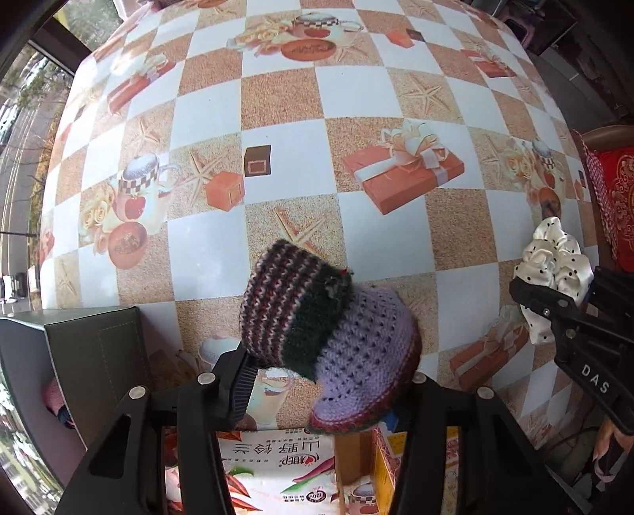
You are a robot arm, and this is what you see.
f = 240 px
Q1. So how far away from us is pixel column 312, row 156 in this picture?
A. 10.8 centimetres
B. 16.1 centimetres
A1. B

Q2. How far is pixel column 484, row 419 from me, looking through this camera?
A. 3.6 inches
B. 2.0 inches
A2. B

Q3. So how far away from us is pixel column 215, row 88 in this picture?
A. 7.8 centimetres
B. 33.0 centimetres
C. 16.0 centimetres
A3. C

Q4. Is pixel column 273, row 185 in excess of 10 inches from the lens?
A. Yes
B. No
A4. B

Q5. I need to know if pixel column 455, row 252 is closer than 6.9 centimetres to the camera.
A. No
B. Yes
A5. A

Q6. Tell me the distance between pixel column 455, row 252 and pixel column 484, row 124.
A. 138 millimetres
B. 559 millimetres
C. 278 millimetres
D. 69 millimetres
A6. A

